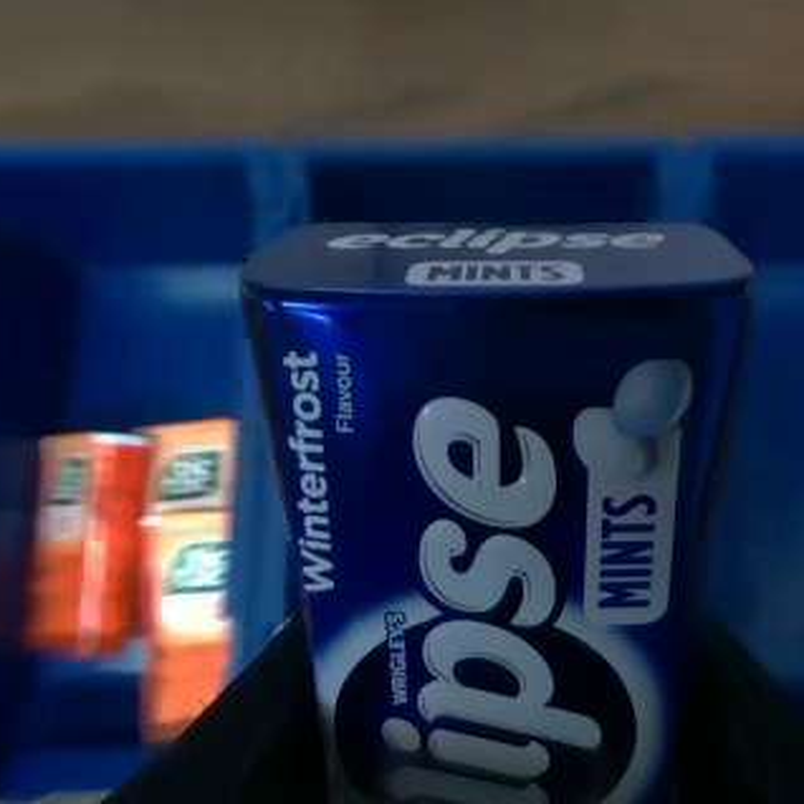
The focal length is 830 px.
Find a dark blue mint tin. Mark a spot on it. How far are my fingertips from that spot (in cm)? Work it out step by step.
Where the fingertips would meet: pixel (524, 611), depth ~ 9.9 cm
Dark blue mint tin: pixel (494, 362), depth ~ 5.7 cm
Ahead = object depth - fingertip depth = 5.7 - 9.9 = -4.2 cm
Right of the fingertips ~ -0.2 cm
Down from the fingertips ~ -3.0 cm
Total distance = sqrt(ahead**2 + right**2 + down**2) = sqrt((-4.2)**2 + (-0.2)**2 + (-3.0)**2) = 5.2 cm
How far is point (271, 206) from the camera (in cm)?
20.4
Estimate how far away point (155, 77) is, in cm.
30.3
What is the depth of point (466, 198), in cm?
21.6
